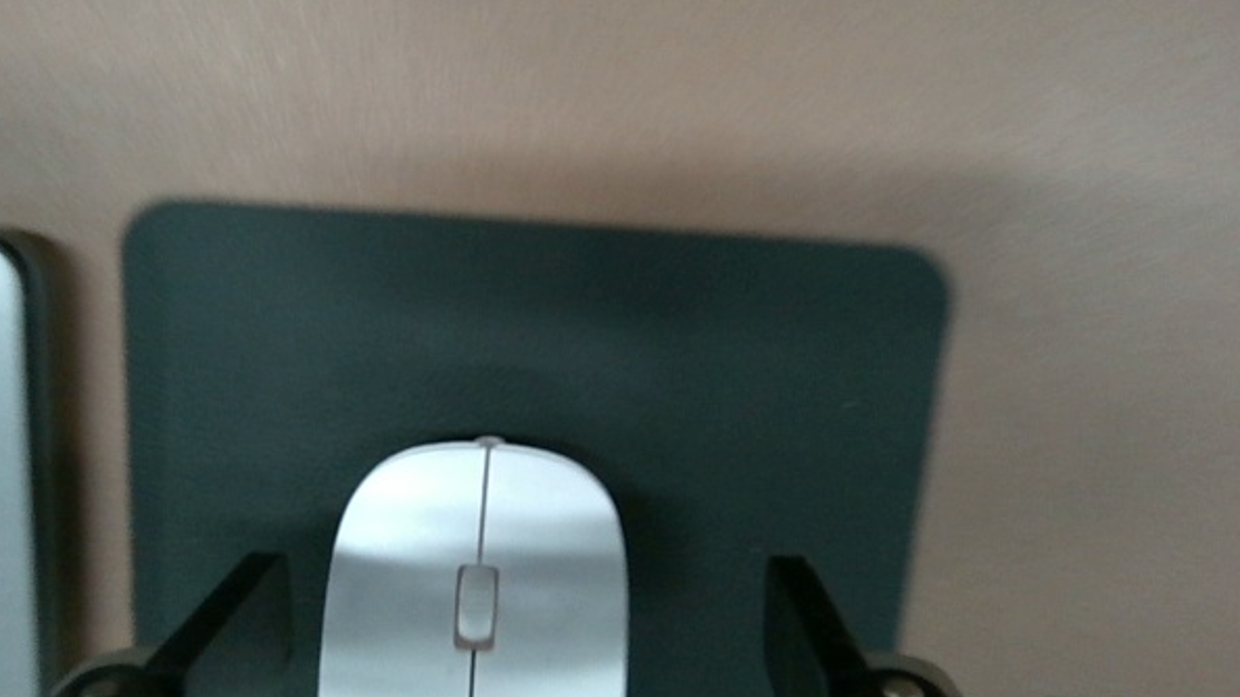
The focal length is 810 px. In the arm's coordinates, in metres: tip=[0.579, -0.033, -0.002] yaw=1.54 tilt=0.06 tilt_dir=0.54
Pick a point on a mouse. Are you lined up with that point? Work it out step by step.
Mouse: at (472, 664)
Going straight down, the gripper lands at: (527, 602)
Offset right in the image ≈ -0.010 m
Offset up in the image ≈ -0.005 m
Image right, in the arm's axes = (cos(yaw), sin(yaw)) = (cos(1.54), sin(1.54)) = (0.031, 1.000)
Image up, in the arm's axes = (-sin(yaw), cos(yaw)) = (-1.000, 0.031)
Move = offset right · image right + offset up · image up = -0.010 · (0.031, 1.000) + (-0.005) · (-1.000, 0.031) = (0.005, -0.010) m
New position = tip + move = (0.579, -0.033) + (0.005, -0.010) = (0.584, -0.043) m
Length of the move = √(0.005² + (-0.010)²) = 0.011 m
Lined up (within 0.02 m)? 0.011 < 0.02, so yes
